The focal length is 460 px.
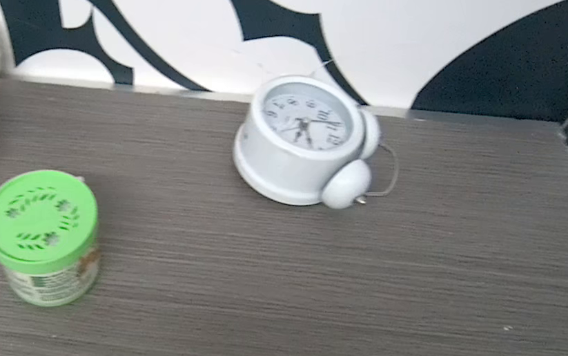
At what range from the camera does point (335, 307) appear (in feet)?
1.05

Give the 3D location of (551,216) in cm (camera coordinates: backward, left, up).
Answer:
(-42.7, -19.8, -3.4)

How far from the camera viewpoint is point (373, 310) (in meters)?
0.33

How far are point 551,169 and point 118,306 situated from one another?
1.238ft

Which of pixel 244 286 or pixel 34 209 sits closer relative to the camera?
pixel 34 209

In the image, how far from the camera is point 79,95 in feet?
1.38

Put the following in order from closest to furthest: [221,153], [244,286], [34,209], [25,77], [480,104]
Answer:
[34,209], [244,286], [221,153], [25,77], [480,104]

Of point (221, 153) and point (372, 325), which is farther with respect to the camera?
point (221, 153)

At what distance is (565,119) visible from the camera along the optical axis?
526 millimetres

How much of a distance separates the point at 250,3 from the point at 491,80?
0.23 metres

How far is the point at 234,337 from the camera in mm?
286

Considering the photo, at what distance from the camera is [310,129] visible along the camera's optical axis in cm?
35.8

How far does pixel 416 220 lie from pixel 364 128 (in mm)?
78

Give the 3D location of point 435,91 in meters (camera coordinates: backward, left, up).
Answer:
(-0.497, -0.129, 0.068)

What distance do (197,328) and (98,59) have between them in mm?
281

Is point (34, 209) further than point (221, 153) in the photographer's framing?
No

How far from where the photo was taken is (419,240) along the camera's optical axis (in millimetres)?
379

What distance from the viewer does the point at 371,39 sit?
1.505ft

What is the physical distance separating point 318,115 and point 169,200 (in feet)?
0.41

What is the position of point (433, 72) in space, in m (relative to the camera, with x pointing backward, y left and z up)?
(-0.485, -0.124, 0.082)

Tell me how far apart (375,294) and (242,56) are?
0.784ft

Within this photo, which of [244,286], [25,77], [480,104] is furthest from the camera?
[480,104]

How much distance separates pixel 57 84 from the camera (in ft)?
1.39
